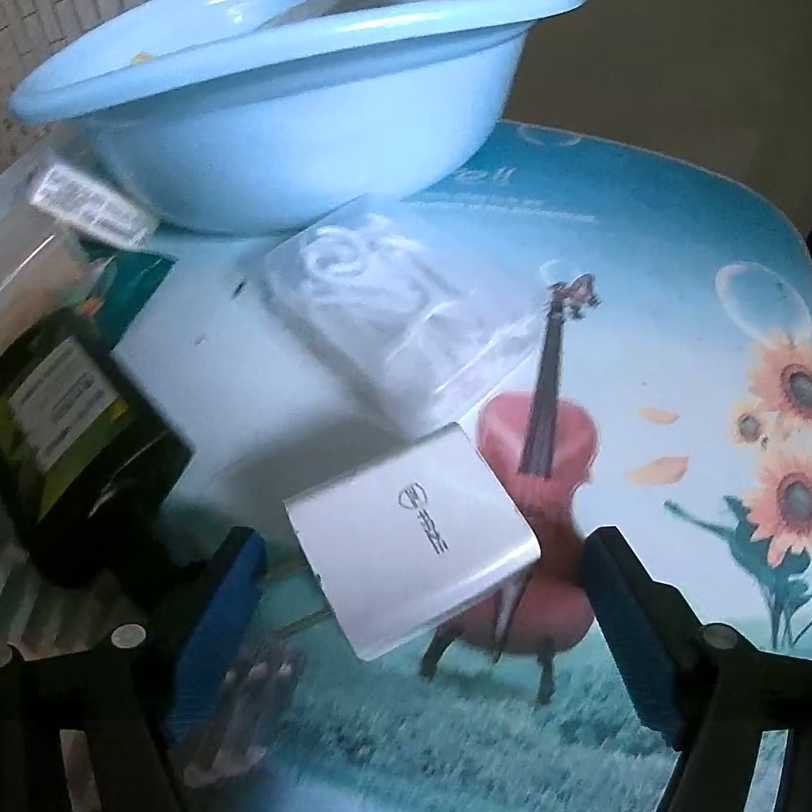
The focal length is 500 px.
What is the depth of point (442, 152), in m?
0.169
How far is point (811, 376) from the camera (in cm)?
14.2
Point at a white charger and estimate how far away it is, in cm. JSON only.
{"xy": [413, 536], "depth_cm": 9.6}
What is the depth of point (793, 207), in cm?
53.1
